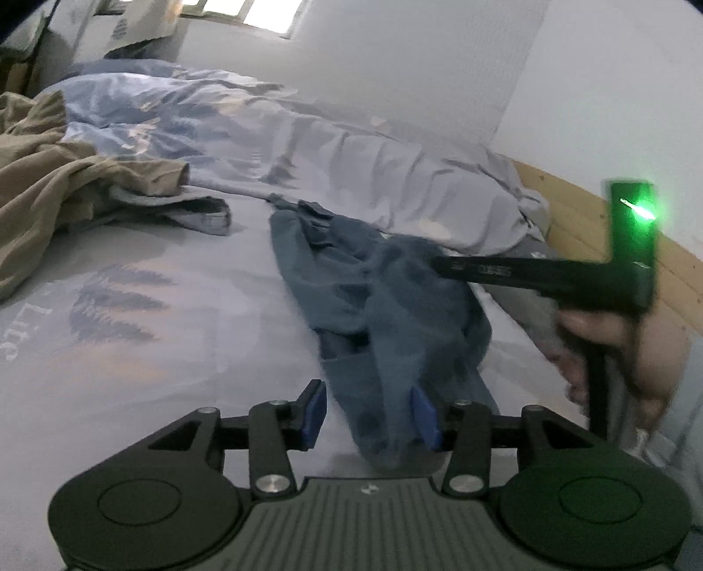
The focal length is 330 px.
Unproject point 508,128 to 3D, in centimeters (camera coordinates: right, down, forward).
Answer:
(72.6, -94.0, 141.7)

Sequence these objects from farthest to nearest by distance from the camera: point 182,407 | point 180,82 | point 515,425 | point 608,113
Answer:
point 608,113 → point 180,82 → point 182,407 → point 515,425

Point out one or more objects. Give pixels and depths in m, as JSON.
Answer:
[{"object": "bed", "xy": [154, 334], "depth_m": 0.206}, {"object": "duvet", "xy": [343, 149], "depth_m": 0.858}]

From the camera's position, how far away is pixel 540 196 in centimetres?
107.3

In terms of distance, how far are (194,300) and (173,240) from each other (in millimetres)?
127

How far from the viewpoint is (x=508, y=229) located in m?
0.988

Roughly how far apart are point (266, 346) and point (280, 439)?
7.26 inches

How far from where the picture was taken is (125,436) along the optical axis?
13.7 centimetres

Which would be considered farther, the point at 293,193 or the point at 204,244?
the point at 293,193

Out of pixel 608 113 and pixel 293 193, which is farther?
pixel 608 113

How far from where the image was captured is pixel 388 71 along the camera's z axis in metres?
1.161

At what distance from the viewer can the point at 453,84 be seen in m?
1.274

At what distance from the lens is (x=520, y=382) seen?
38.2 centimetres

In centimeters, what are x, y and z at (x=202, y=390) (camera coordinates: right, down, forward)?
(-10.9, 5.4, 19.1)

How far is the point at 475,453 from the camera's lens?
0.231 ft

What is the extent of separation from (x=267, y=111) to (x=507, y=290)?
764 mm

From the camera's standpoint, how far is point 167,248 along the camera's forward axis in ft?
1.015

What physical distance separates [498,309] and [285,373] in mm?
458
